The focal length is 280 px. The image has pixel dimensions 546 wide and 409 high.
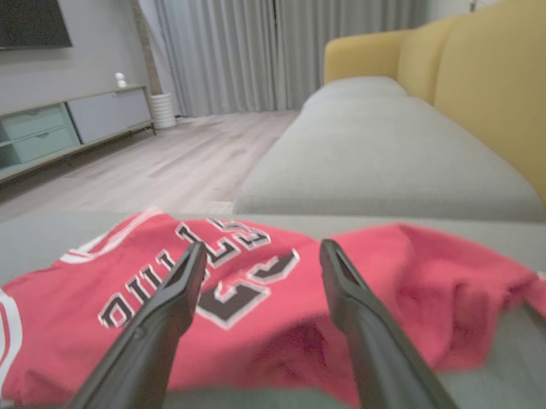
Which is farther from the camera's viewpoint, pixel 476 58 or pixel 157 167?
pixel 157 167

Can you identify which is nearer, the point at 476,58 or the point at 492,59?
the point at 492,59

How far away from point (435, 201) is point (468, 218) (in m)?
0.056

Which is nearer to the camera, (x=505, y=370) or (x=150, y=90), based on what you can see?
(x=505, y=370)

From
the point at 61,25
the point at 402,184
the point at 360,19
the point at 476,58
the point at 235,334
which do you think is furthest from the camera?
the point at 360,19

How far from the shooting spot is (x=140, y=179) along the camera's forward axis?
176.0 cm

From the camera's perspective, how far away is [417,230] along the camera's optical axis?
230 mm

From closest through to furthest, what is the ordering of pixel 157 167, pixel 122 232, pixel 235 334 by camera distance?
pixel 235 334, pixel 122 232, pixel 157 167

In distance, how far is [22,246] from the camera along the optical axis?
14.56 inches

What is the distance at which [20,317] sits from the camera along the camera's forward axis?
217 mm

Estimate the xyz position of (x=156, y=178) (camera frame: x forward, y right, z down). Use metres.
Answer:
(1.731, -0.726, -0.165)

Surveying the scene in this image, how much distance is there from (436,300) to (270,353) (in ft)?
0.375

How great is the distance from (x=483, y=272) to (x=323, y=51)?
11.573 ft

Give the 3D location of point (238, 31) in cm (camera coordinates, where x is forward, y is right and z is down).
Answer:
(335.4, -40.2, -199.9)

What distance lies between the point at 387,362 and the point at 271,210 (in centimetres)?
48.0

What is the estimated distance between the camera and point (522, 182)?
0.494 m

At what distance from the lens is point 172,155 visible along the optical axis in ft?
7.128

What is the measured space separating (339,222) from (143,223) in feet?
0.768

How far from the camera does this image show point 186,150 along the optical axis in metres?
2.293

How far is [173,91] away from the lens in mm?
3803

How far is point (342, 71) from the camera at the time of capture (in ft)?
8.307

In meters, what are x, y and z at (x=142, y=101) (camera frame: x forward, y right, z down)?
(2.758, -1.282, -1.013)

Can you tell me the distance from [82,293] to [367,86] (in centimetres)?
197.4
